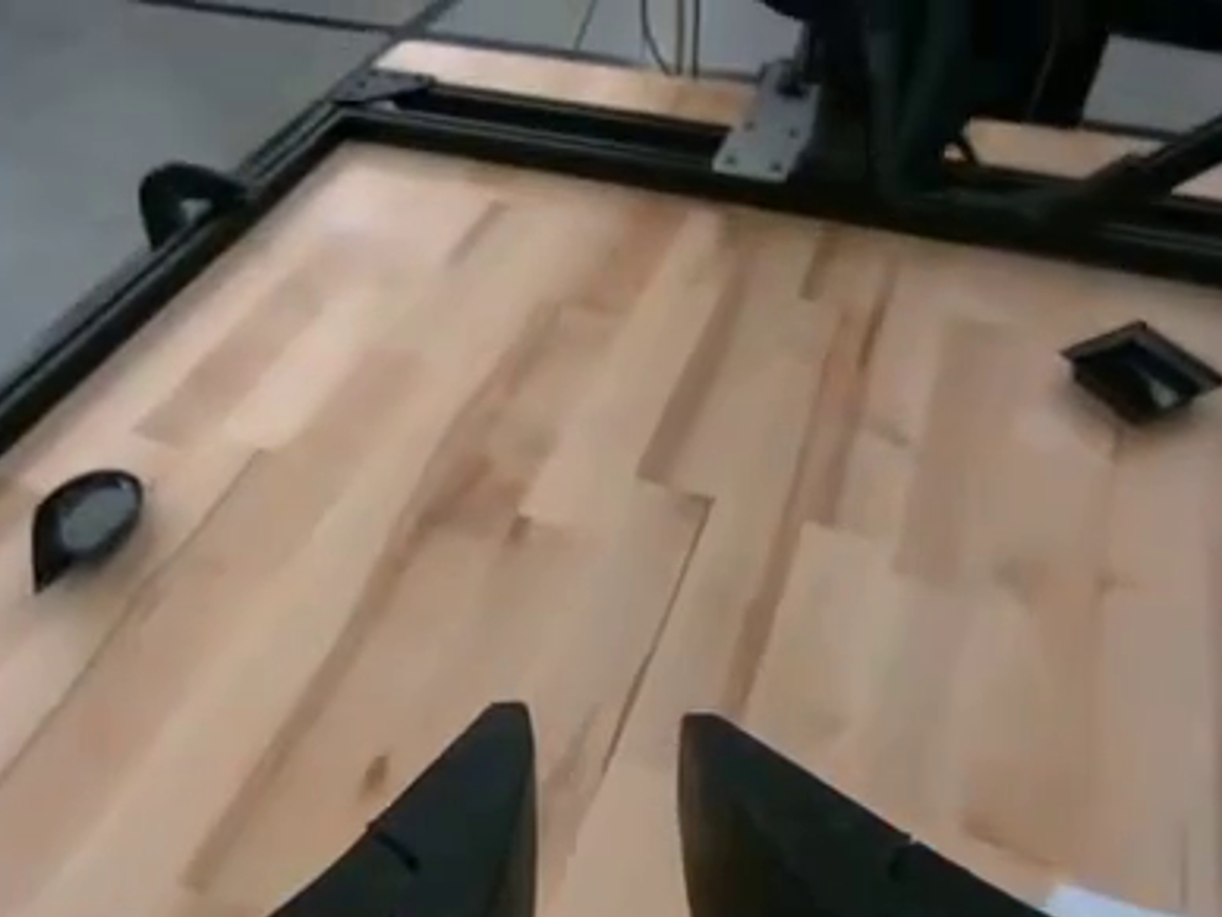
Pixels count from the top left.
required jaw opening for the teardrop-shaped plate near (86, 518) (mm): 57
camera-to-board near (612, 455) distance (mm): 523
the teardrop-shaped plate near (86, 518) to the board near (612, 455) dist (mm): 260
